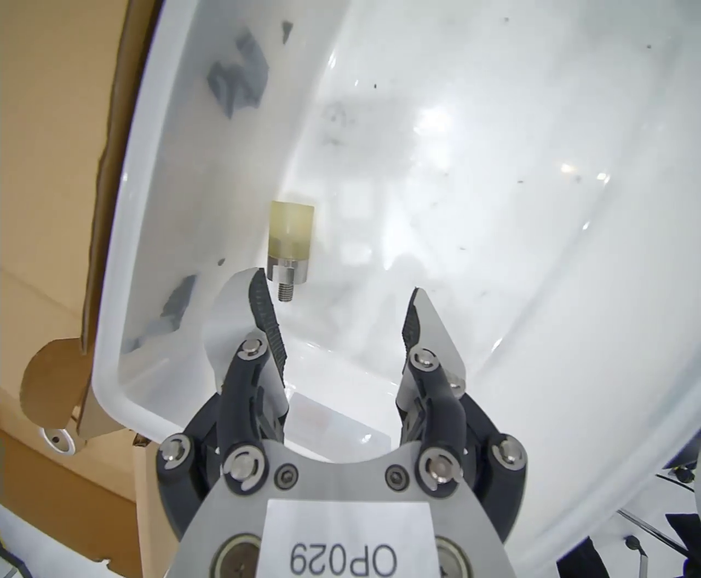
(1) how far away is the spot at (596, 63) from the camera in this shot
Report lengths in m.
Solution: 0.121
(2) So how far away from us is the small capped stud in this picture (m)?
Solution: 0.147
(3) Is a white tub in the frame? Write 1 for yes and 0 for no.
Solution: 1
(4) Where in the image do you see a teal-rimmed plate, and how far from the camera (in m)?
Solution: Not in view
